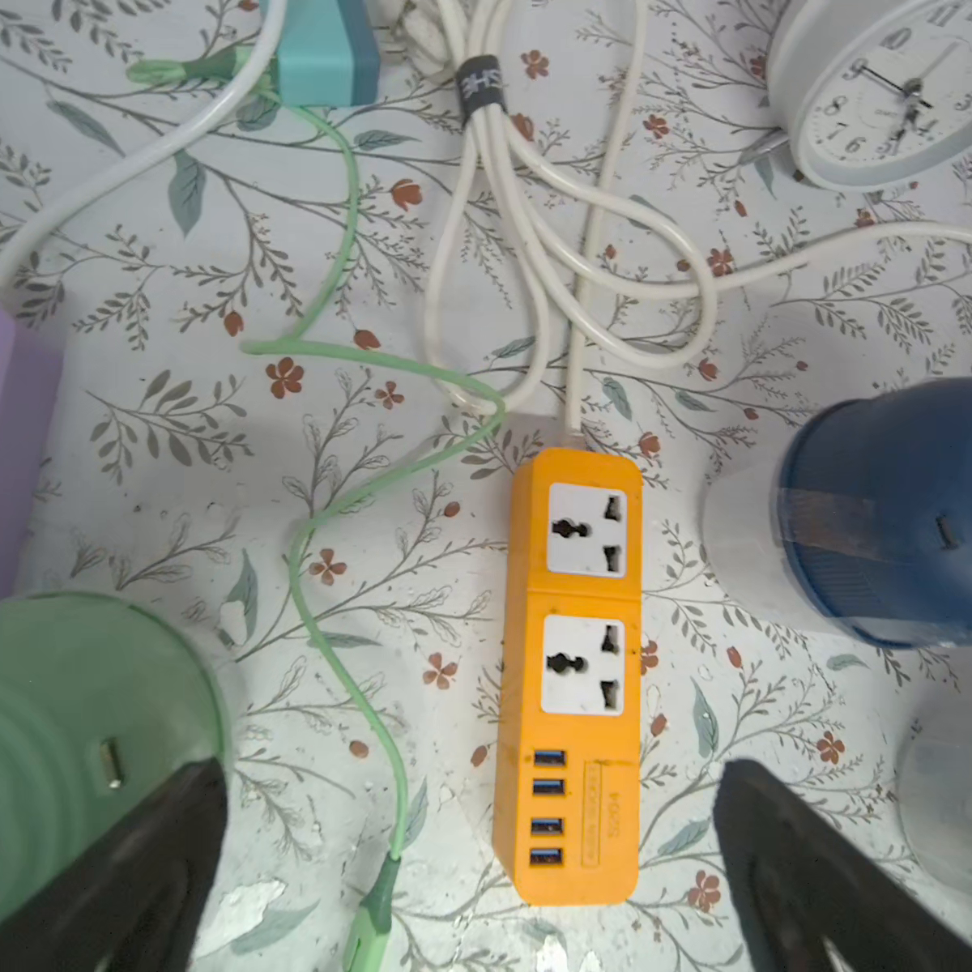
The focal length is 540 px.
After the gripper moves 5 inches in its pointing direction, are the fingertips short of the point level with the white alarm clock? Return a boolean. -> True
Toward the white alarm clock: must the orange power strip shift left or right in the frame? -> Right.
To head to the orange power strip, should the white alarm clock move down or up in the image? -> Down.
